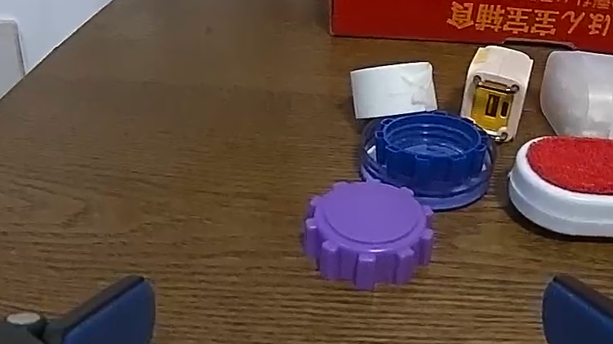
Prompt: Reading this image like a line of Arabic text, which would you reach first, the purple cap at (367, 221) or the cream charger?
Response: the cream charger

Prompt: After a horizontal flip of the picture, would the white roll sit further to the left or right than the cream charger?
Response: right

Prompt: Rejecting the object shown lower in the frame, which of the blue lid or the white roll would be chosen?
Response: the white roll

Prompt: If the photo were flipped upside down, which of the blue lid or the purple cap at (367, 221) would end up nearer the top edge?
Response: the purple cap

